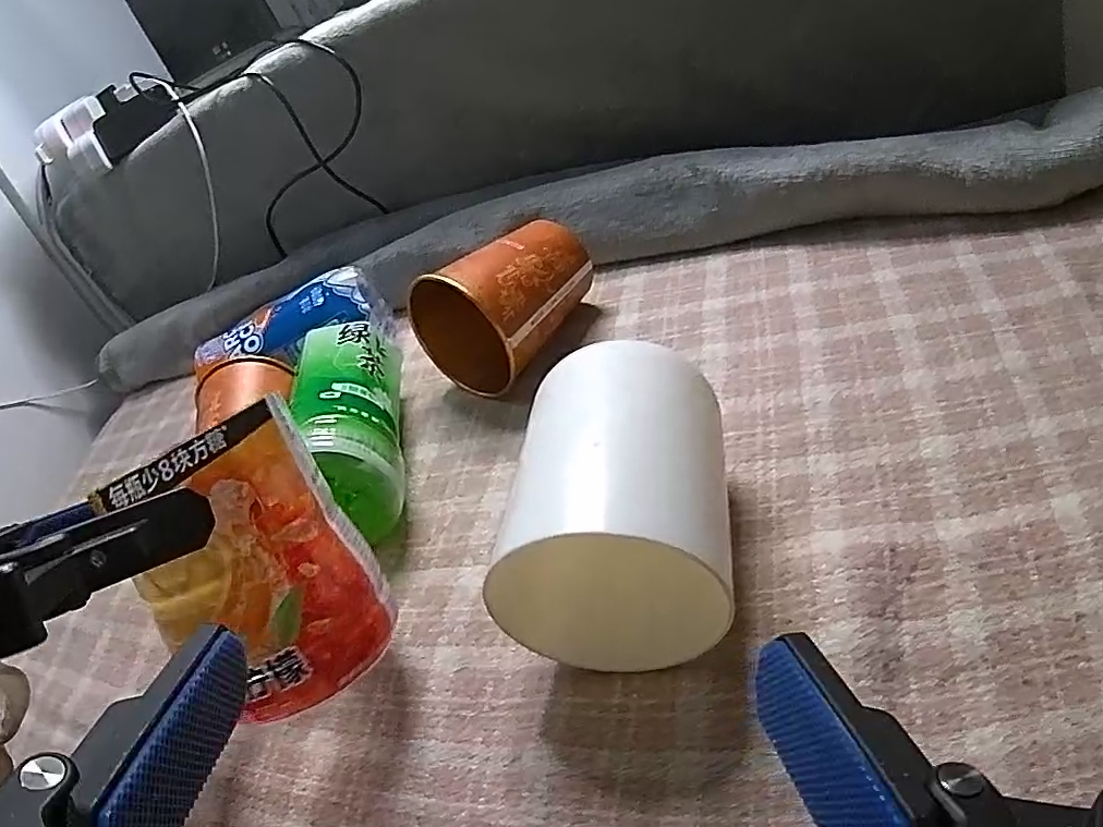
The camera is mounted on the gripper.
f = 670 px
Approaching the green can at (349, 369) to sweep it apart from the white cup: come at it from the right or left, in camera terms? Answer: Right
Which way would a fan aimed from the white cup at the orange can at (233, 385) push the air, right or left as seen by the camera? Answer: Left
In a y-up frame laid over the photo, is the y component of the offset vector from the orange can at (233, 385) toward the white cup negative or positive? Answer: Negative
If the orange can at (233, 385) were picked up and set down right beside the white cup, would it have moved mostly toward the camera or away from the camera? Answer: Toward the camera
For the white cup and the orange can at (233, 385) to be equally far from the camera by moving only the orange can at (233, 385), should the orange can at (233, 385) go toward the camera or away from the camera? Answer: Toward the camera
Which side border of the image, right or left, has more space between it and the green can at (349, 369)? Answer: Right
